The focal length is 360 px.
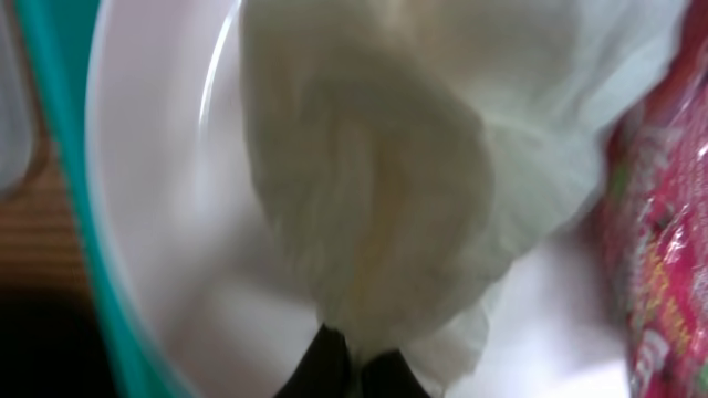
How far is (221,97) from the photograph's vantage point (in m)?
0.082

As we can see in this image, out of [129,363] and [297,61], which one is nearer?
[297,61]

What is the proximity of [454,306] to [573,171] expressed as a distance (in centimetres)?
4.4

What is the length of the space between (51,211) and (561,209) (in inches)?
5.52

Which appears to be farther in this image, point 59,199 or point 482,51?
point 59,199

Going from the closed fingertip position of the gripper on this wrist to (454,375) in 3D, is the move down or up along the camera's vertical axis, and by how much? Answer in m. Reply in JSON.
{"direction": "down", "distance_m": 0.017}

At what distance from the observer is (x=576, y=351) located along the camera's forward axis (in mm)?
100

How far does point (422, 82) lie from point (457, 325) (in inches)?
2.58

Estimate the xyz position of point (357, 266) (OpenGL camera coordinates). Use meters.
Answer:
(0.001, -0.016, -0.089)

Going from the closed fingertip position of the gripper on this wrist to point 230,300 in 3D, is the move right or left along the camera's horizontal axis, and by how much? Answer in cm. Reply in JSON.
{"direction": "left", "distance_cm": 3.2}

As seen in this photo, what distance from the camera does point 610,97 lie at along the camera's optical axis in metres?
0.080

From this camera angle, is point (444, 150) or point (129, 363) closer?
point (444, 150)

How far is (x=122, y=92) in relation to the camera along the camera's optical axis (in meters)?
0.072

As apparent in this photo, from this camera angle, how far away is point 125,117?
0.074 m

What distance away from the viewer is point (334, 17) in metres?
0.078

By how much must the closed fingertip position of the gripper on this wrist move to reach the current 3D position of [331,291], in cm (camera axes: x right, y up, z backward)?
(-0.5, 1.1, 0.4)

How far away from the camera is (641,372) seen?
0.093 m

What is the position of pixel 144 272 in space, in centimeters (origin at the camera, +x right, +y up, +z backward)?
(-4.9, -1.7, -8.3)

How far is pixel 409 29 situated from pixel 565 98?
3.9cm

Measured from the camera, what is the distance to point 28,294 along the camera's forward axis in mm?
109

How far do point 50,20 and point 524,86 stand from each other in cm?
10.7

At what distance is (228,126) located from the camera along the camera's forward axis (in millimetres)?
84

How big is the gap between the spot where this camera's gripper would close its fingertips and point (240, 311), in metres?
0.030

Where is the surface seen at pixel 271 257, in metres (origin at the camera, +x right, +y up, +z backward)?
(-0.022, -0.015, -0.095)
